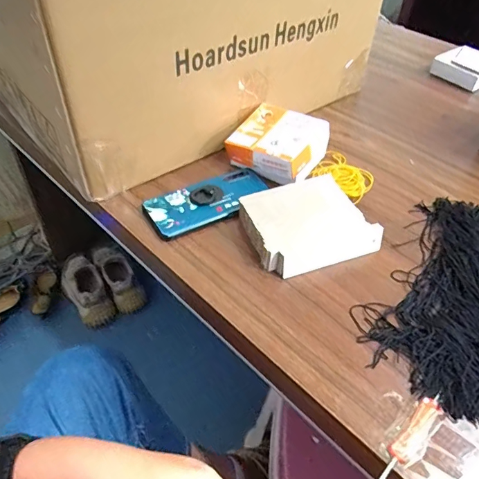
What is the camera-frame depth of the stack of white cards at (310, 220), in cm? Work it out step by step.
Edge pixels: (261, 264), (383, 227)
Real size across the line of sight ≈ 15.1 cm
Size in the image = √((383 - 261)² + (264 - 227)²) = 127 px
Focal length ≈ 440 px
Depth = focal length × real size / size in the image = 440 × 15.1 / 127 = 52.3 cm
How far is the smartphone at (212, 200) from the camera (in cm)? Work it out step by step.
Edge pixels: (151, 222), (265, 183)
Real size across the line of sight ≈ 15.3 cm
Size in the image = √((265 - 151)² + (222 - 183)²) = 120 px
Depth = focal length × real size / size in the image = 440 × 15.3 / 120 = 56.1 cm
